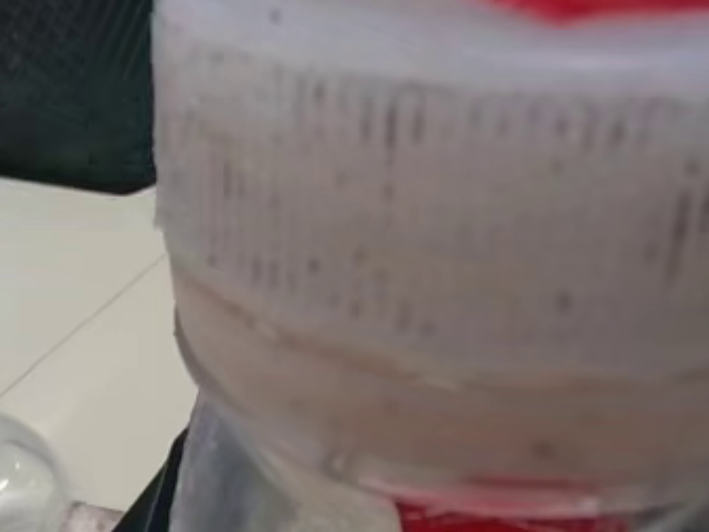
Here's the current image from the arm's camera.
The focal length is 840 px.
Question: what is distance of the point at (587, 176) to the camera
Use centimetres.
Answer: 7.5

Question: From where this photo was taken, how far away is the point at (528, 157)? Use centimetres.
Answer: 7.4

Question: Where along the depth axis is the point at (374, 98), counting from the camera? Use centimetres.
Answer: 7.4

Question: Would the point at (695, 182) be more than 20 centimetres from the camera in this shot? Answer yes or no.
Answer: No.

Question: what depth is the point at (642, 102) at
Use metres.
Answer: 0.077

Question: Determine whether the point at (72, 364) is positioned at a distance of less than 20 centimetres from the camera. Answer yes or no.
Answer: No.

